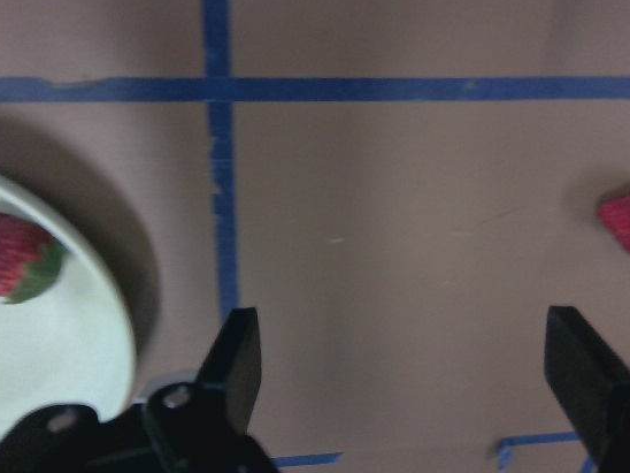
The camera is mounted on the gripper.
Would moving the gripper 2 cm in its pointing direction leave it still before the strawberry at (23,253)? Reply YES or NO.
YES
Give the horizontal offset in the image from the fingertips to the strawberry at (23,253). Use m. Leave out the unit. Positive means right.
-0.140
